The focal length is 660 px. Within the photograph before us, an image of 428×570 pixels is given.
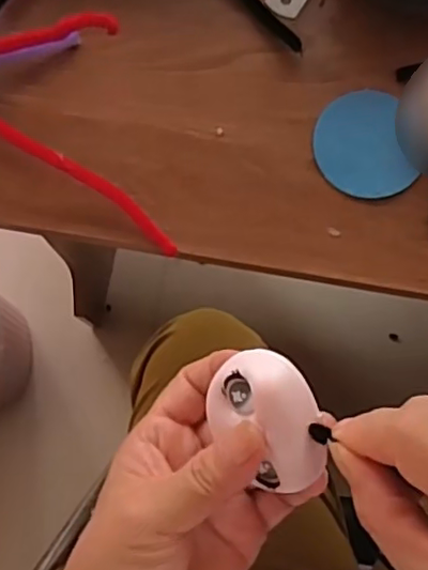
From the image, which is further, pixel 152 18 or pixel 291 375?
pixel 152 18

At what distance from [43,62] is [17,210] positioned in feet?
0.27

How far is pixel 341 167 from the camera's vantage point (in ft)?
1.10

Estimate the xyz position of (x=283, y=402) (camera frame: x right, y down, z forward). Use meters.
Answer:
(0.026, 0.044, 0.245)

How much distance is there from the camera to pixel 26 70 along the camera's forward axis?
1.159 ft

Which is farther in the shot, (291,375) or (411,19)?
(411,19)

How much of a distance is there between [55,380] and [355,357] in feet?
1.57

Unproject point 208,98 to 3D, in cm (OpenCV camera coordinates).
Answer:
(-0.3, -9.9, 35.2)

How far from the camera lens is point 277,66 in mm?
352

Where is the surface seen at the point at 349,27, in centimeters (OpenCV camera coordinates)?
(7.3, -13.9, 35.4)

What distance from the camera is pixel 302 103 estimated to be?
0.35 m

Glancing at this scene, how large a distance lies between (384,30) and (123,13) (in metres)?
0.14

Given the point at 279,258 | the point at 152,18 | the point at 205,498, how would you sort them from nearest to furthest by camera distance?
the point at 205,498 < the point at 279,258 < the point at 152,18

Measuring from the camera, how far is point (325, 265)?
328 millimetres

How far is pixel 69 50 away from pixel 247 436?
0.764 ft

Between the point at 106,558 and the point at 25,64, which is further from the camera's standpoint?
the point at 25,64

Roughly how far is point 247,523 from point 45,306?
784 mm

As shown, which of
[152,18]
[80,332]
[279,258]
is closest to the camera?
[279,258]

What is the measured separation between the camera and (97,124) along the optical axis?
13.65 inches

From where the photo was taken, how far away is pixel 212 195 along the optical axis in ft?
1.11

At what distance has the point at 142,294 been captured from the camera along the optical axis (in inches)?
41.58

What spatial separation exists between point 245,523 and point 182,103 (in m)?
0.21

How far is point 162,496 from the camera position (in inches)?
9.69
